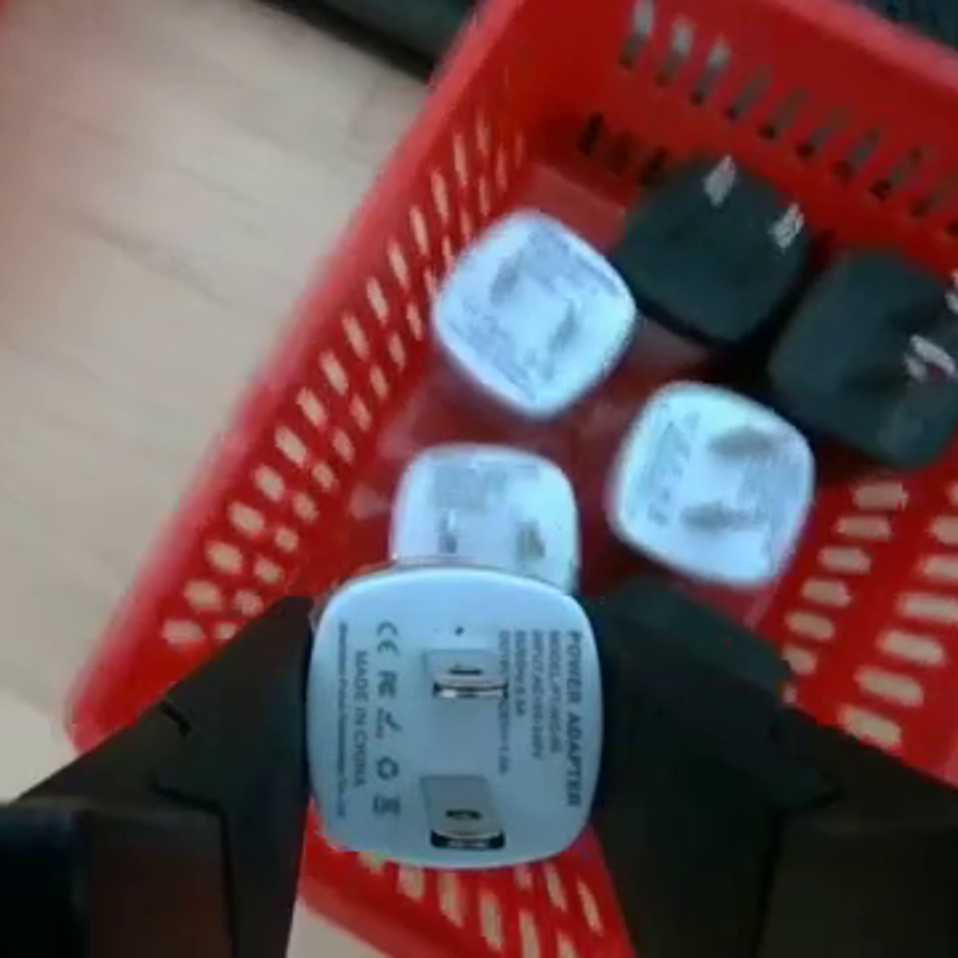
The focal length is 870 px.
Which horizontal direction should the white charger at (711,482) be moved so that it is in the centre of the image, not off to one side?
left

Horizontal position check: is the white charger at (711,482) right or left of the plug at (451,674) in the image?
right

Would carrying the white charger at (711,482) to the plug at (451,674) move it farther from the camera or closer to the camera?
closer

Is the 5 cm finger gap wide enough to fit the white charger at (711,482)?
Yes.

